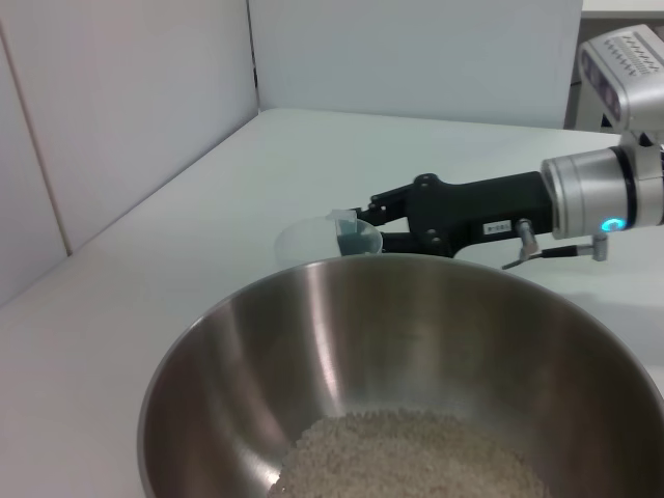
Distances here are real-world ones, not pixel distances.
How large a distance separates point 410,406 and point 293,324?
8.7cm

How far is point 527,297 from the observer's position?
345mm

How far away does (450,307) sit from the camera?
1.217ft

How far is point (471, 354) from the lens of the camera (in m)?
0.369

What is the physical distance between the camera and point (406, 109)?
80.0 cm

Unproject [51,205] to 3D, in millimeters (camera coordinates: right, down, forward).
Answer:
(-227, -38, 530)

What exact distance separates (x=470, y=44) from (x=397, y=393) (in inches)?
19.30

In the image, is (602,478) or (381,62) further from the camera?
(381,62)

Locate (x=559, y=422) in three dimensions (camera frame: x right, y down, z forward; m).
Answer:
(0.121, 0.089, 0.329)

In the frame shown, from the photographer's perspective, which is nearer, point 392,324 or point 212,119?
point 392,324

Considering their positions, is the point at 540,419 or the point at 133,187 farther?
the point at 133,187

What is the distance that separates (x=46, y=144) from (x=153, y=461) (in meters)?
0.343

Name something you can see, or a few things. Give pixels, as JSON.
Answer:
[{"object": "grain cup", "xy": [316, 236]}]

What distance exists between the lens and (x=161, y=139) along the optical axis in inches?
25.90

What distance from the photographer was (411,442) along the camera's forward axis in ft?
1.189

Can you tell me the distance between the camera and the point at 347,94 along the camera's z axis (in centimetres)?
81.3

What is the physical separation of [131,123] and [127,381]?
0.284 m

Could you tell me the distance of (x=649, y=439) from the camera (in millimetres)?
268
